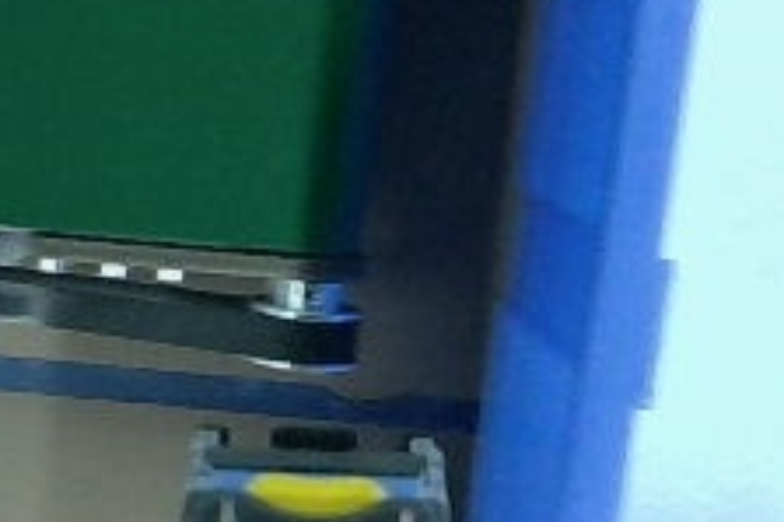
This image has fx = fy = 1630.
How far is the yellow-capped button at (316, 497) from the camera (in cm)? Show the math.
True size: about 1.4 cm
Opposite edges: (253, 497), (383, 497)
Size in pixels = 383 - 253 = 130 px
Depth = focal length * true size / size in pixels = 1630 * 1.4 / 130 = 17.6 cm
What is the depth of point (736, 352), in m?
0.432
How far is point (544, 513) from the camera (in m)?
0.370
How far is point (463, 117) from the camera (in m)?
0.456
